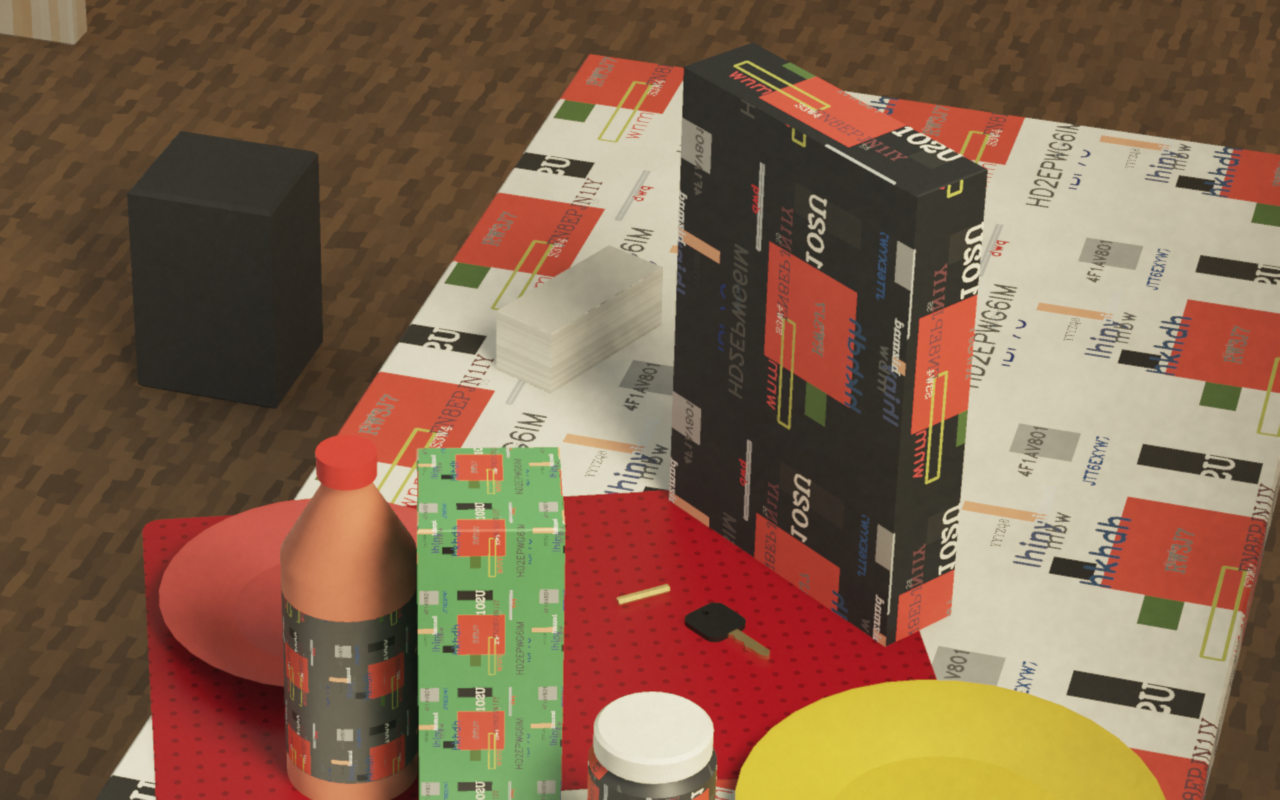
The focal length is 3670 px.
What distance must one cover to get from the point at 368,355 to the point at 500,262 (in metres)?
1.160

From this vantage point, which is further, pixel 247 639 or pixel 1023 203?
pixel 1023 203

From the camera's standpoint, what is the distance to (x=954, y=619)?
2.018 meters

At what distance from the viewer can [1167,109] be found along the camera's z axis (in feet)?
13.028

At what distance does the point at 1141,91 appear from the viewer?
400.6 cm

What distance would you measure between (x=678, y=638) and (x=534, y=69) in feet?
6.841

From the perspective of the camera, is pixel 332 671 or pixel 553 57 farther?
pixel 553 57

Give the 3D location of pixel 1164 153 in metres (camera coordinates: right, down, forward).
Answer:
(0.357, -0.168, 2.495)

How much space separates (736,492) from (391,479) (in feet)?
0.690

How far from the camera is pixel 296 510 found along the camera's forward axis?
6.779ft

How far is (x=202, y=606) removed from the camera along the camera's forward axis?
6.533 ft

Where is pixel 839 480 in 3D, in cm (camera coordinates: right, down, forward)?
(10.7, 4.3, 197.5)

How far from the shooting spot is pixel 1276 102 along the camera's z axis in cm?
399.1

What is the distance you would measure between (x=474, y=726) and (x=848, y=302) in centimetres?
31.0

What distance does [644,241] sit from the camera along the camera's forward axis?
2.373 meters

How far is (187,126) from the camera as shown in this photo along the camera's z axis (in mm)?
3883

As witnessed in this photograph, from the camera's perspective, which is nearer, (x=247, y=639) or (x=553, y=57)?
(x=247, y=639)
